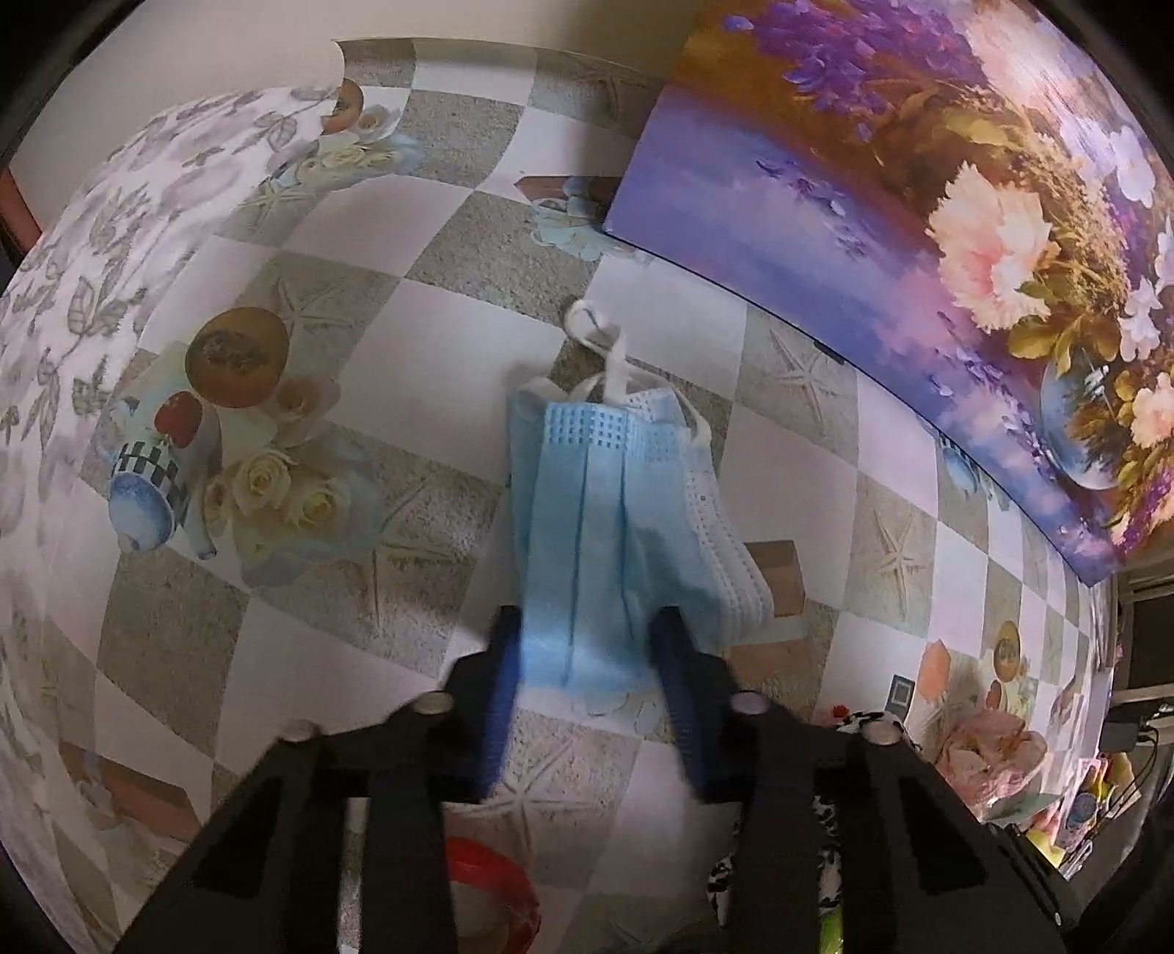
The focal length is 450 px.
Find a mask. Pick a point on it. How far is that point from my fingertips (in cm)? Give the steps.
Where the fingertips would meet: at (584, 621), depth ≈ 13.1 cm
Mask: at (621, 528), depth ≈ 11.3 cm
Ahead = object depth - fingertip depth = 11.3 - 13.1 = -1.8 cm
Right of the fingertips ≈ 1.0 cm
Down from the fingertips ≈ -2.9 cm
Total distance = sqrt(ahead^2 + right^2 + down^2) = sqrt((-1.8)^2 + 1.0^2 + (-2.9)^2) = 3.6 cm
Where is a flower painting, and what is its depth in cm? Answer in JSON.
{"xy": [805, 164], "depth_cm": 11.7}
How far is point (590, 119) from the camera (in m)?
0.157
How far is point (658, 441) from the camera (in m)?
0.122
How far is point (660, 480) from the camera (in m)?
0.119
